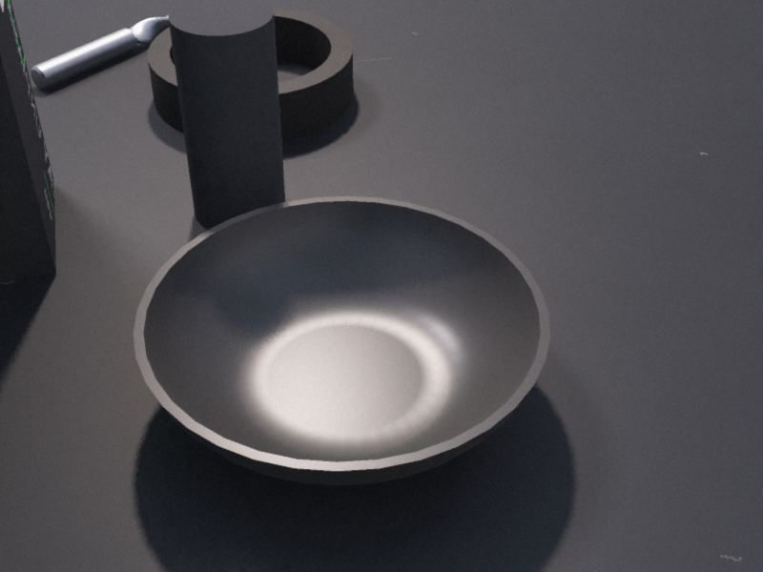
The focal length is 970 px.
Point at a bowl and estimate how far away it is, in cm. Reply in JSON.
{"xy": [341, 338], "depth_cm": 33.1}
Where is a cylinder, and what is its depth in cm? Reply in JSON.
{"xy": [229, 105], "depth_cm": 34.7}
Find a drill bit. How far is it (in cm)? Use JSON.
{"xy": [96, 52], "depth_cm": 48.7}
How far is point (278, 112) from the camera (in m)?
0.366
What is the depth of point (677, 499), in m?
0.285
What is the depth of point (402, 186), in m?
0.412
